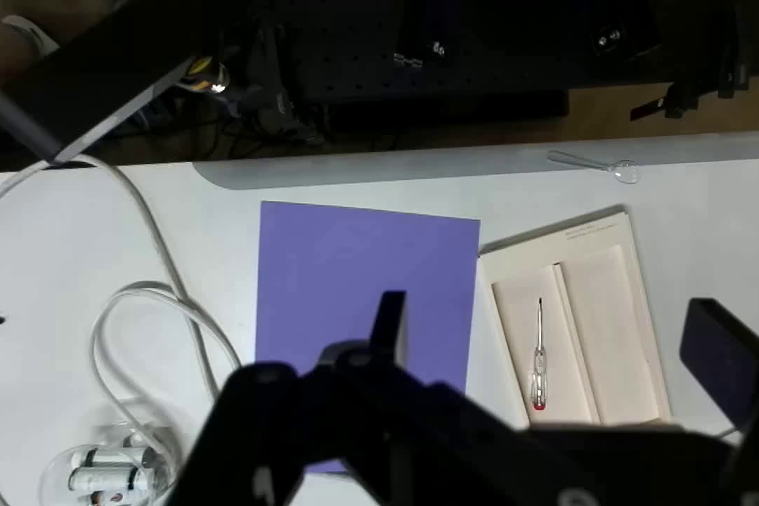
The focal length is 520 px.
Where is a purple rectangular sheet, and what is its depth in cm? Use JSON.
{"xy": [341, 254], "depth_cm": 61.6}
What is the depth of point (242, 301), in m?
0.614
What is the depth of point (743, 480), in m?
0.073
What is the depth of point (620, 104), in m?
1.461
